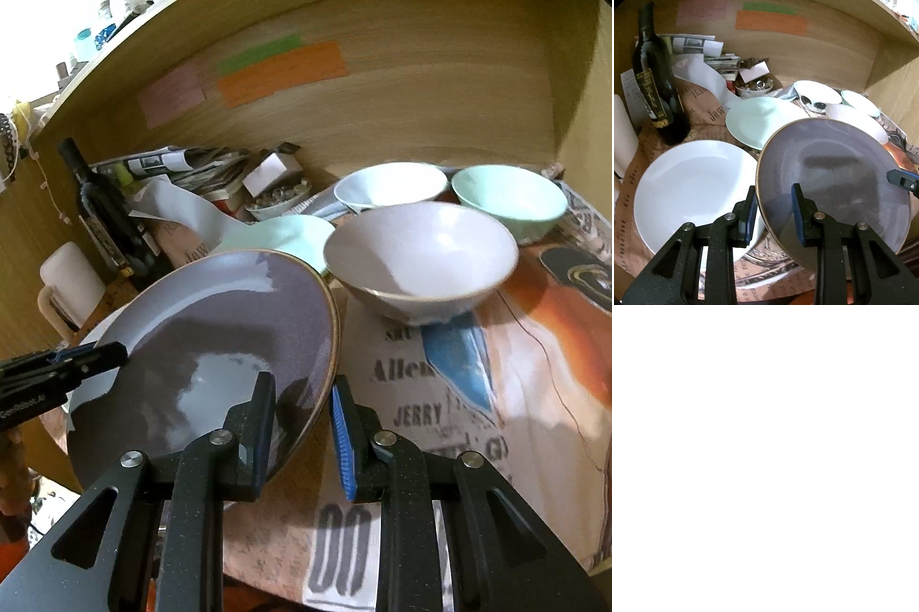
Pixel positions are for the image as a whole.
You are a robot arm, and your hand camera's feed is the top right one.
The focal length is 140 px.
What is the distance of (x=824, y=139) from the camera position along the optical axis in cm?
17.4

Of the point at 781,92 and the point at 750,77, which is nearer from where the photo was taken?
the point at 750,77

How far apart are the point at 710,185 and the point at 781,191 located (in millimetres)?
114

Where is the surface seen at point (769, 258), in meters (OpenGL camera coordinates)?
(0.002, -0.121, -0.132)

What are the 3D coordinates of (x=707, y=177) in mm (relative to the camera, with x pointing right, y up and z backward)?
(-87, -37, -200)

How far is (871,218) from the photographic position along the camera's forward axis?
0.119 meters

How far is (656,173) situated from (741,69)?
30.0 cm

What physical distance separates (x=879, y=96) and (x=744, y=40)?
1.670 feet

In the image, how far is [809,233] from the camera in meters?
0.067

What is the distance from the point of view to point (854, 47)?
330mm

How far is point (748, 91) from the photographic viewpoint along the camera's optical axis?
335 millimetres

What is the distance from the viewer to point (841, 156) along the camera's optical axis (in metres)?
0.169

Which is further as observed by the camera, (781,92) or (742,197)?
(781,92)

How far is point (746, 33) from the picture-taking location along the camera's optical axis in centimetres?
29.4

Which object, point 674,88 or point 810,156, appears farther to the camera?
point 674,88

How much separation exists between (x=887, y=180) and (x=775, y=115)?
265 mm

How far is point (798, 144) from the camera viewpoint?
163mm
